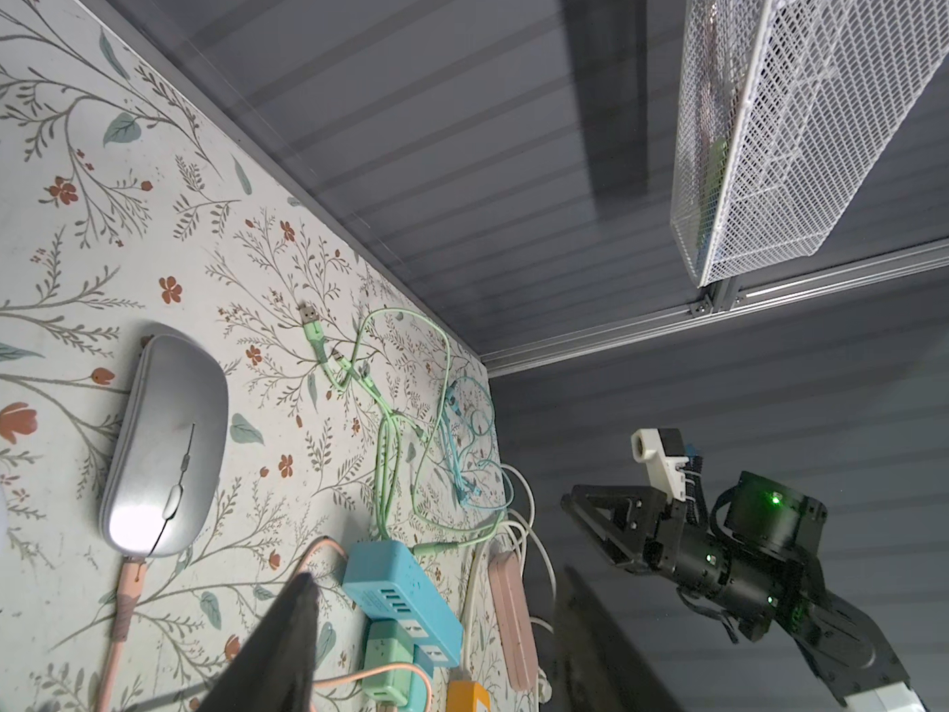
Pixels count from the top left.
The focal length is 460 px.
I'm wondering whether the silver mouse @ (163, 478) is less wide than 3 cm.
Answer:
no
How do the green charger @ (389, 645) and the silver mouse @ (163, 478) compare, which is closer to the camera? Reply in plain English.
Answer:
For the green charger @ (389, 645) versus the silver mouse @ (163, 478), closer to the camera is the silver mouse.
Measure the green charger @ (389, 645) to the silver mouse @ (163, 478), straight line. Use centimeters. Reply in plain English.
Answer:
The green charger @ (389, 645) and the silver mouse @ (163, 478) are 23.5 cm apart.
